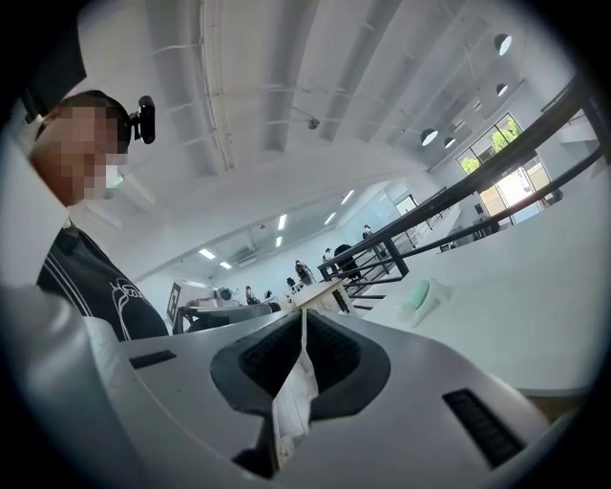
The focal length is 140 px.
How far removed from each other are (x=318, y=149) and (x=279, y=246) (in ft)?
13.194

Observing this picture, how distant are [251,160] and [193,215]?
1555mm

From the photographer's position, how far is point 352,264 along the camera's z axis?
11.149 ft

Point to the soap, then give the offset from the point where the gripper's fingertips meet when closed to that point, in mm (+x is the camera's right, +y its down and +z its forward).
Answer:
[421,297], offset (317, 92, 204)

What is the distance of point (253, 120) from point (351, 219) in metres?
5.204

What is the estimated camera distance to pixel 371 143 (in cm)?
383.9

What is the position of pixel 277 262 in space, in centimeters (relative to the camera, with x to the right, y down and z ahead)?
(-118.2, 79.2, 592.6)

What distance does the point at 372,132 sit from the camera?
3.446m

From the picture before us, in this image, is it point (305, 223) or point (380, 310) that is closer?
point (380, 310)

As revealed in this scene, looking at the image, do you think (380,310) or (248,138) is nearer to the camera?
(380,310)

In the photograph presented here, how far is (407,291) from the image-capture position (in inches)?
18.91

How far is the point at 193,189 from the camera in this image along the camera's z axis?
2.172 metres

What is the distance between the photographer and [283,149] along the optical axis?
2821 mm

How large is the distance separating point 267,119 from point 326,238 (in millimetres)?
5031

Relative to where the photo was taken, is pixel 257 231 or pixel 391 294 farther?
pixel 257 231

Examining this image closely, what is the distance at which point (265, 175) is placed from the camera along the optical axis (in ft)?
8.587

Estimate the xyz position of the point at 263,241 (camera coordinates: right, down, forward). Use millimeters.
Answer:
(-1631, -84, 5513)

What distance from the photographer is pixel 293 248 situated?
6106mm
